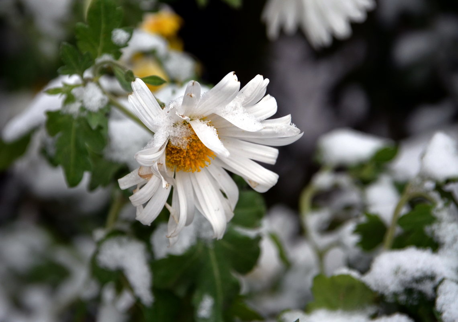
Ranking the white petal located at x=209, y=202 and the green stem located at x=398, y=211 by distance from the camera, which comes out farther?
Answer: the green stem
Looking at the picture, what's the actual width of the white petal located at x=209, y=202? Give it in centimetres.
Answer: about 0.6 centimetres
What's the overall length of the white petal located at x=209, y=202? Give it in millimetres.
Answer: about 20 millimetres
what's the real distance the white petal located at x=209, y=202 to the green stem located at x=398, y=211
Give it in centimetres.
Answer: about 8.0 centimetres
